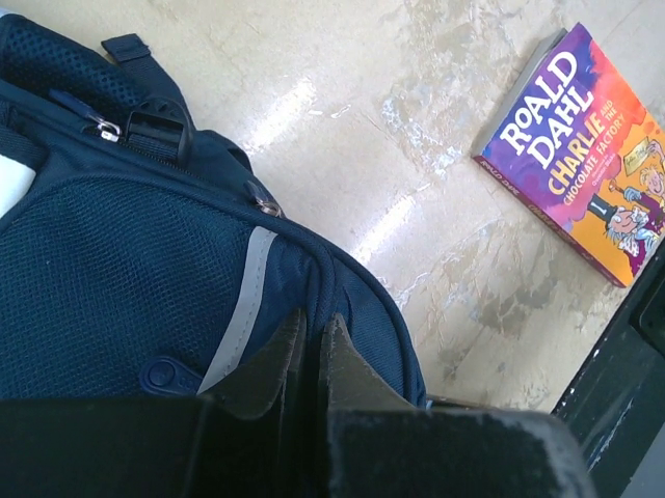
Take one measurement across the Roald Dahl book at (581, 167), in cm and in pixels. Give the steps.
Physical size: about 13.4 cm
Endpoints: (539, 216), (640, 102)
Size in the image = sqrt((640 - 539)^2 + (216 - 102)^2) = 152 px
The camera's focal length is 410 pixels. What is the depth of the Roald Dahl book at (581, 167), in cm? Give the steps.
Depth = focal length * physical size / size in the image = 410 * 13.4 / 152 = 36.1 cm
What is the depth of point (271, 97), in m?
0.275
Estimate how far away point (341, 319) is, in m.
0.132
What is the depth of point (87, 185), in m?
0.164
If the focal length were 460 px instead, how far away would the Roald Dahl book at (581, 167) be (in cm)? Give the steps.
Depth = focal length * physical size / size in the image = 460 * 13.4 / 152 = 40.6 cm
